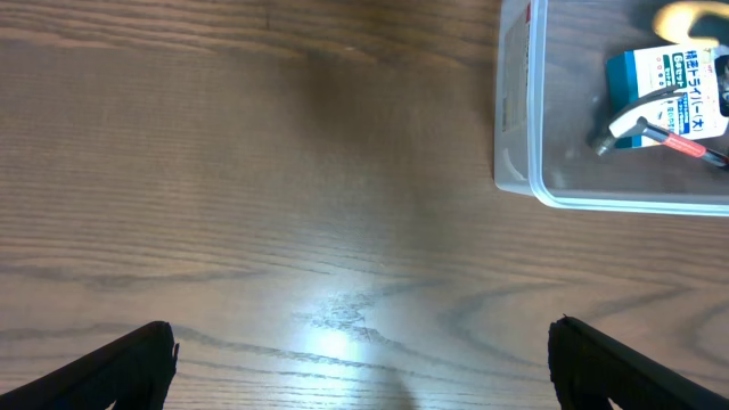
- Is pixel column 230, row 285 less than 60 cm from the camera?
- yes
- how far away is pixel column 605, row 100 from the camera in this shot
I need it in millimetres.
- 317 mm
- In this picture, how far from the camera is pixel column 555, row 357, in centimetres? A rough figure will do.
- 9 cm
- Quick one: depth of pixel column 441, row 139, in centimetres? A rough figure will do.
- 32 cm
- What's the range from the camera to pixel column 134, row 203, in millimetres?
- 312 mm
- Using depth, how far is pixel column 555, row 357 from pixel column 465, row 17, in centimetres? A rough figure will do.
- 30 cm
